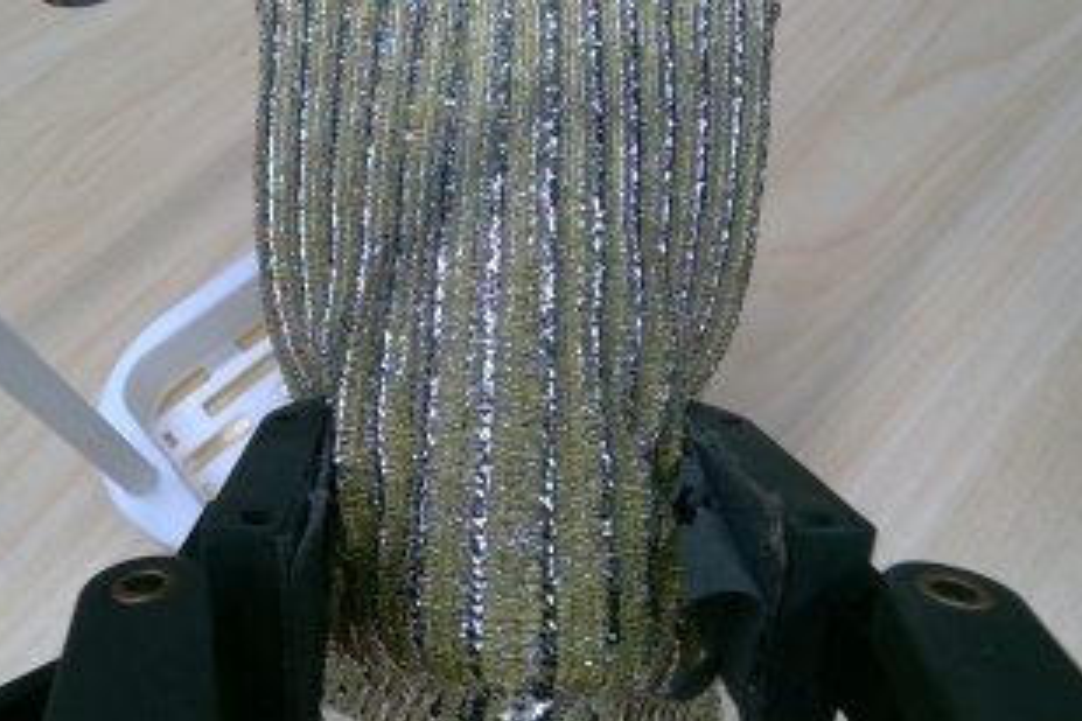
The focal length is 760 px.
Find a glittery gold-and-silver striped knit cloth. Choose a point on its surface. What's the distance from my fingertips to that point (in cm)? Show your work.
Where the fingertips would meet: at (499, 470), depth ≈ 11.4 cm
Glittery gold-and-silver striped knit cloth: at (512, 141), depth ≈ 8.3 cm
Ahead = object depth − fingertip depth = 8.3 − 11.4 = -3.1 cm
Right of the fingertips ≈ -0.1 cm
Down from the fingertips ≈ -3.8 cm
Straight-line distance = √(ahead² + right² + down²) = √((-3.1)² + (-0.1)² + (-3.8)²) = 4.9 cm
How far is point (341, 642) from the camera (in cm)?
9.1
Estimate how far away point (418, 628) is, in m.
0.08
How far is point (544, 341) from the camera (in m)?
0.08
